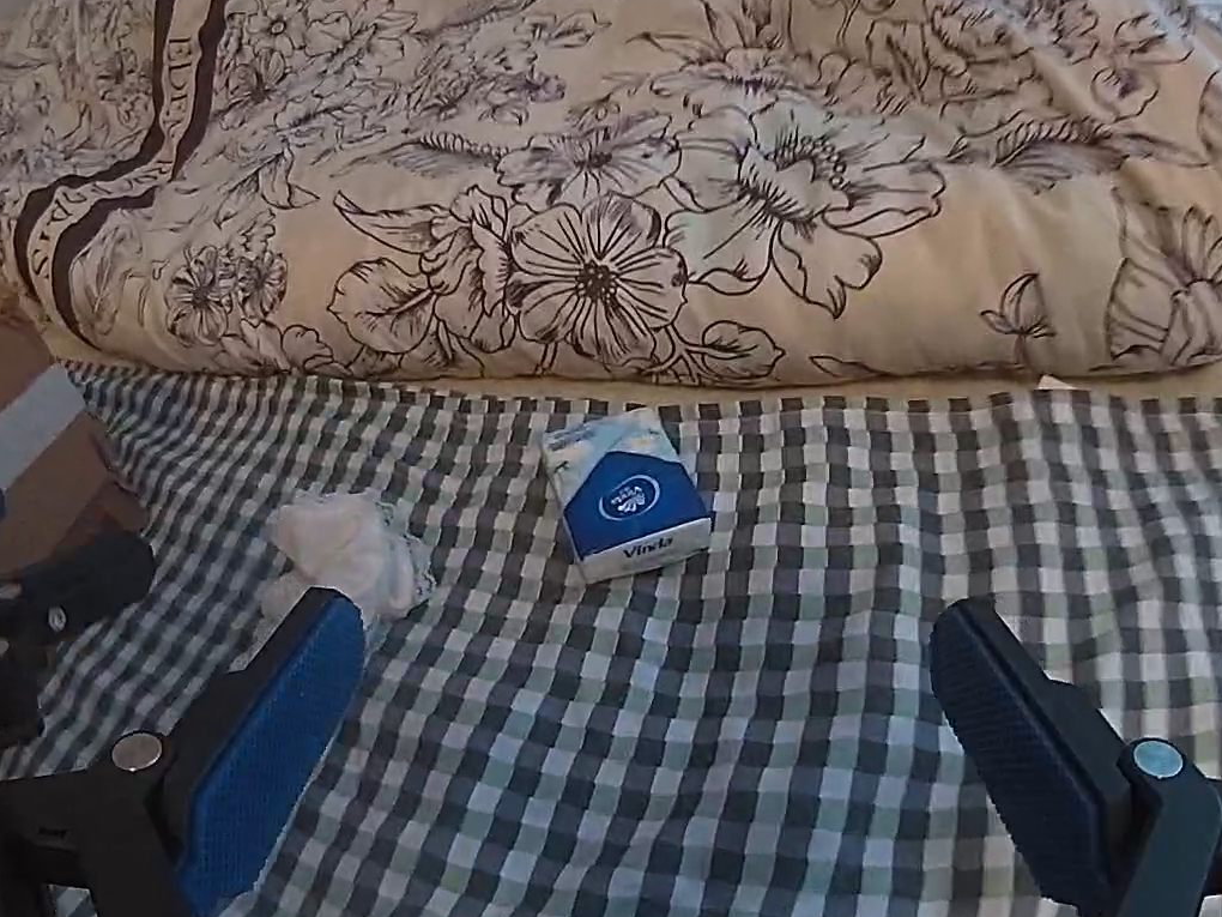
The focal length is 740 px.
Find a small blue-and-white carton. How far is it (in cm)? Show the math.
Location: (634, 508)
Edges: (561, 512), (689, 473)
Apparent size = √((689 - 561)² + (512 - 473)²) = 134 px
Actual size ≈ 5.2 cm
Distance = focal length × actual size / apparent size = 740 × 5.2 / 134 = 28.7 cm
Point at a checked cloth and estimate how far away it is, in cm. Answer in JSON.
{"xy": [660, 855], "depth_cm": 19.5}
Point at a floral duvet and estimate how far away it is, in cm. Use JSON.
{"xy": [687, 108], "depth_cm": 38.7}
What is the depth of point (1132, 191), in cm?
26.7
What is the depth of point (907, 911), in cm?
16.7
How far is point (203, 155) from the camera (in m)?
0.585
